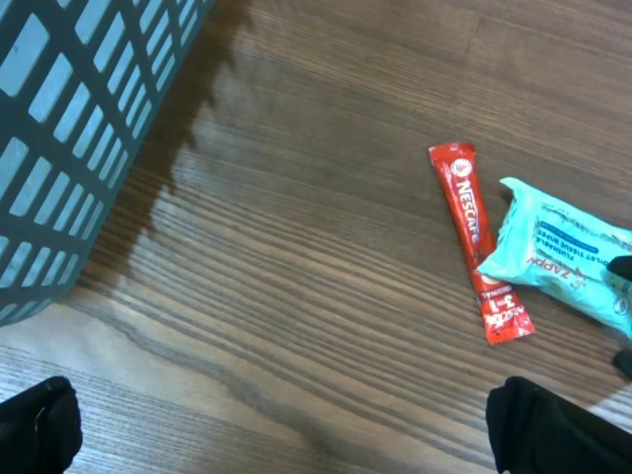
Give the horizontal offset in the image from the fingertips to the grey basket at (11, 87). left by 0.095 meters
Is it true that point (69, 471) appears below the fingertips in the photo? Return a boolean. true
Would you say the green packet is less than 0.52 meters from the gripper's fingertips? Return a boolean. true
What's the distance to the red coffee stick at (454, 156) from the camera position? 0.336 meters
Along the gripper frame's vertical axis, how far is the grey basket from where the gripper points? up by 0.055 meters
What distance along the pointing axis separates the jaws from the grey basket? 0.086 meters
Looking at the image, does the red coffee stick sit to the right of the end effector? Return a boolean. true
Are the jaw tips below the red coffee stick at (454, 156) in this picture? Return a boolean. true
